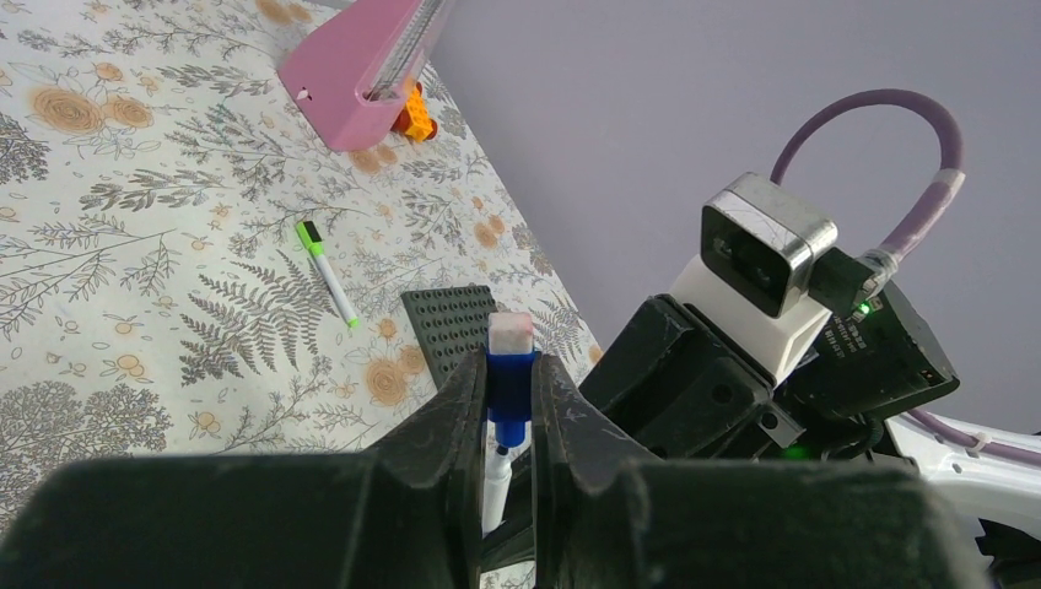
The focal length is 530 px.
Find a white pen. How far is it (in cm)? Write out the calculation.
Location: (305, 227)
Endpoints: (302, 222), (356, 326)
Size in pixels = √((356 − 302)² + (326 − 222)²) = 117 px
Real size ≈ 10.6 cm
Depth = focal length × real size / size in pixels = 530 × 10.6 / 117 = 48.0 cm
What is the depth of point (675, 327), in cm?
20.6
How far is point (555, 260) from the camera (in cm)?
84.1
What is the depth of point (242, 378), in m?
0.39
